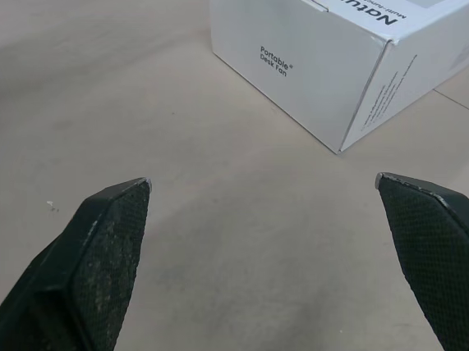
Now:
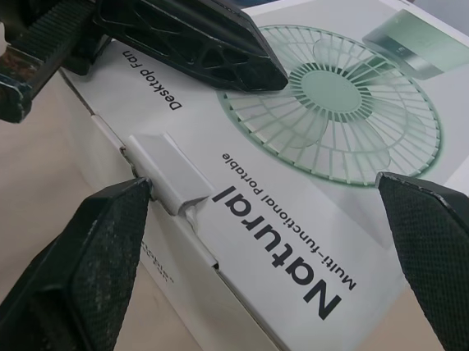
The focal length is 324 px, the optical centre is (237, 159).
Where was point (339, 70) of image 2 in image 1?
out of view
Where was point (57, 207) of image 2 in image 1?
[202, 63]
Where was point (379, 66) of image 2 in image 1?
out of view
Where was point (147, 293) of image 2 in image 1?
[268, 102]
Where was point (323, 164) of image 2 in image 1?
out of view
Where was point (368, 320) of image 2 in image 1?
[414, 27]
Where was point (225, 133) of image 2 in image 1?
out of view
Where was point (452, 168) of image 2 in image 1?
out of view
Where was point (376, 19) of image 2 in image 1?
out of view
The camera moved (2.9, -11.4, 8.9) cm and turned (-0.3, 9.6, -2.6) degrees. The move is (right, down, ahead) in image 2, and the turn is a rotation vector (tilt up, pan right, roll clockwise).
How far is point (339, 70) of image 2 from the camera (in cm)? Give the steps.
In image 1: out of view, so can't triangulate
Depth by eye ~ 17.0 cm
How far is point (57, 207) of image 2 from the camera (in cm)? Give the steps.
In image 1: (202, 63)
Lens distortion: small
Without the rotation = (202, 63) rotated by (0.3, -9.6, 2.6) degrees = (150, 55)
Parallax in y = 55 - 207 = -152 px
Pixels from centre = 55 - 159 = -104 px
Depth = (focal length * move down - pixels from centre * move ahead) / parallax = (324 * (-11.4) - (-104) * 8.9) / (-152) = (-3693.6 - (-925.6)) / (-152) = -2768 / (-152) = 18.2 cm
